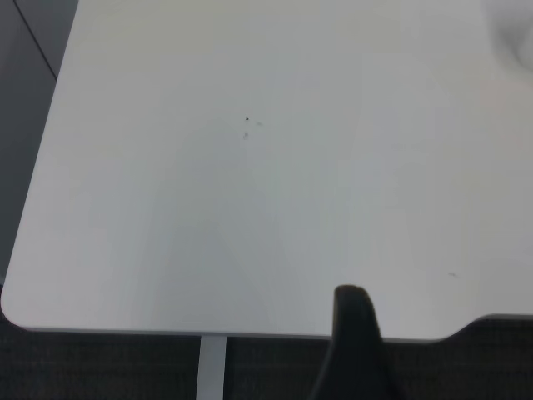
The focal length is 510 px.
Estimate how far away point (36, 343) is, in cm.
127.4
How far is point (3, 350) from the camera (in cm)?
126.6
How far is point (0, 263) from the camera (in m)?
0.857
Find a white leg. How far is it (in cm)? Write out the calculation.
Position in the image: (212, 367)
Endpoints: (198, 367), (224, 368)
Span in pixels = √((224 - 198)² + (368 - 367)²) = 26 px
True span ≈ 6.2 cm
Depth = focal length × true span / span in pixels = 510 × 6.2 / 26 = 121.6 cm
